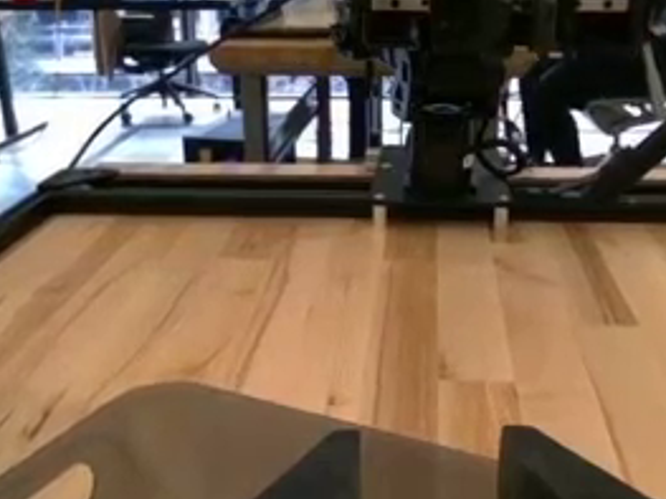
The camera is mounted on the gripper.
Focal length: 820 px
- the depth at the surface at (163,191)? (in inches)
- 31.6 in
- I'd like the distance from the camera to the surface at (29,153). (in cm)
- 436.6 cm
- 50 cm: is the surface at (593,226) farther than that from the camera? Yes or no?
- yes
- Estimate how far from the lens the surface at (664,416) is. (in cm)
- 42.5 cm
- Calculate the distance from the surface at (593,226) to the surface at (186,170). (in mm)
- 423 mm
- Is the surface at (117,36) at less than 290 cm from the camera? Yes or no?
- no
